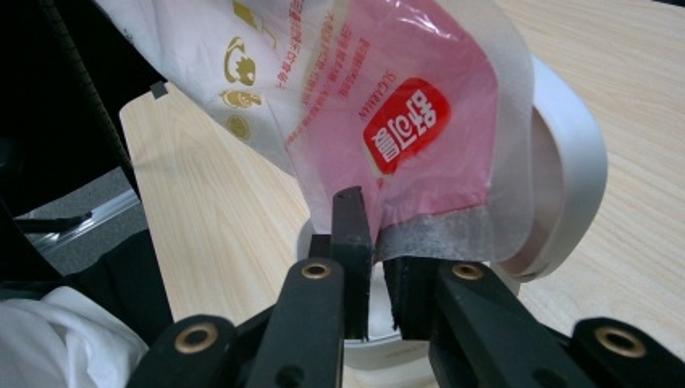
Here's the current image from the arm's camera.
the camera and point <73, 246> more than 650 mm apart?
yes

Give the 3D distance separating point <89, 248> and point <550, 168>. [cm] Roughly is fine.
151 cm

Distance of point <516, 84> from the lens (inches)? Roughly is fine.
3 in

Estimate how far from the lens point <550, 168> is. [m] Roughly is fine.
0.08 m

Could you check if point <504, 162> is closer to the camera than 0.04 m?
no

